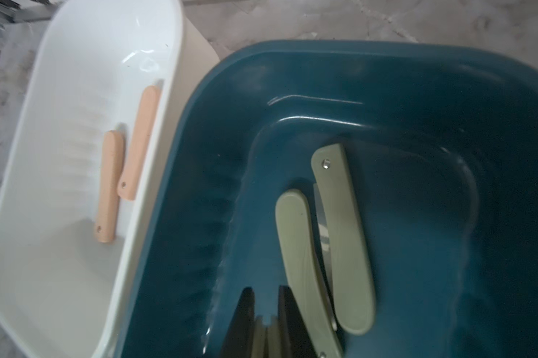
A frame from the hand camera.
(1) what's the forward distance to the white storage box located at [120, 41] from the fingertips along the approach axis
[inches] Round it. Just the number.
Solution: 8
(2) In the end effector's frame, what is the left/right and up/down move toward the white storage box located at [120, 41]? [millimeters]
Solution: left by 142, up by 78
